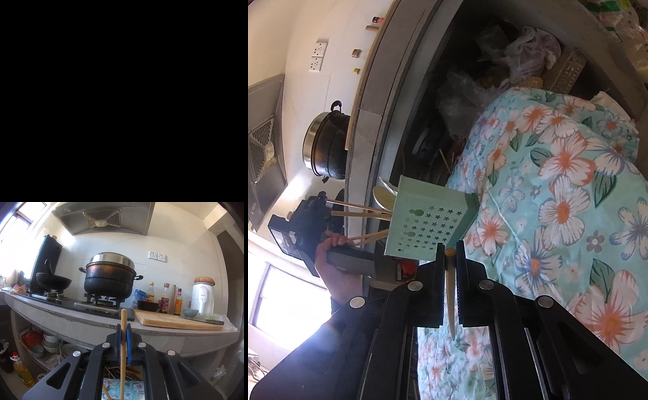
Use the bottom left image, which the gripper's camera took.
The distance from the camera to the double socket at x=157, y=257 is 29.1 inches.
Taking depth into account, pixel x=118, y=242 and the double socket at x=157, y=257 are 15.4 inches apart.
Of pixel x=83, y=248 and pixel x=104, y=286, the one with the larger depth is pixel x=83, y=248.
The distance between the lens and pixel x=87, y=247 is 30.7 inches.
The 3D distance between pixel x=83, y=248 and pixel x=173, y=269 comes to 35.8 inches.
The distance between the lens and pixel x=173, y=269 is 28.8 inches.
